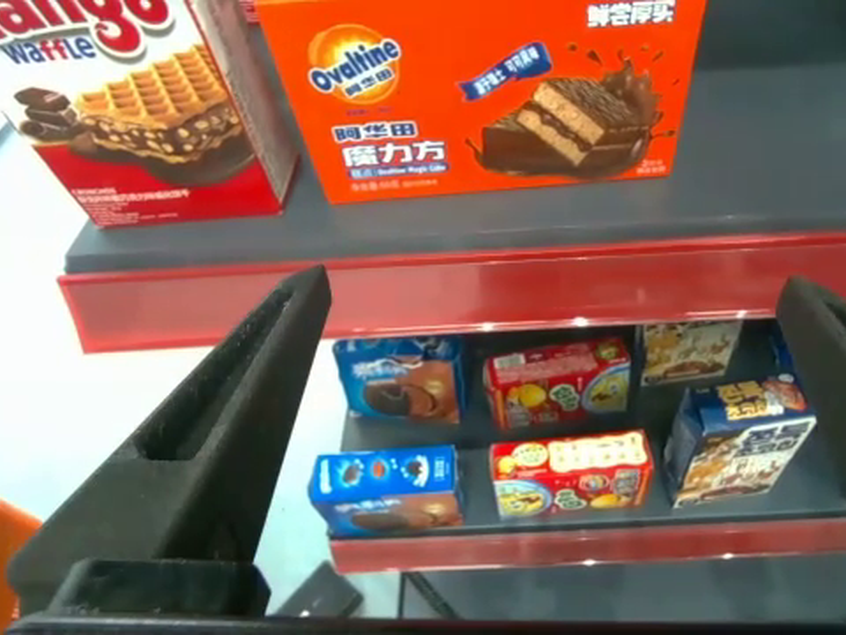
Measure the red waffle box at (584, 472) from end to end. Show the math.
Physical span: about 14.5 cm
Edge pixels: (494, 481), (652, 467)
Span in pixels = sqrt((652 - 494)^2 + (481 - 467)^2) = 159 px
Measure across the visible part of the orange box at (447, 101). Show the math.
Physical span: about 16.3 cm
Edge pixels: (291, 101), (684, 101)
Span in pixels = 684 - 291 = 393 px
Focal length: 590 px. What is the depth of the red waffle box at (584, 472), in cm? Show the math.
Depth = focal length * physical span / span in pixels = 590 * 14.5 / 159 = 53.8 cm
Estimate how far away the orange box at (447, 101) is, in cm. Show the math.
Depth = focal length * physical span / span in pixels = 590 * 16.3 / 393 = 24.5 cm
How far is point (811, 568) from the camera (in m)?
0.911
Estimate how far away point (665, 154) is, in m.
0.270
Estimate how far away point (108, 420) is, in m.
1.253
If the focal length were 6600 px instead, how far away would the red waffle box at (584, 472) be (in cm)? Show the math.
Depth = focal length * physical span / span in pixels = 6600 * 14.5 / 159 = 601.9 cm
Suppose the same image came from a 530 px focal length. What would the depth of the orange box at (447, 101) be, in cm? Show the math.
Depth = focal length * physical span / span in pixels = 530 * 16.3 / 393 = 22.0 cm
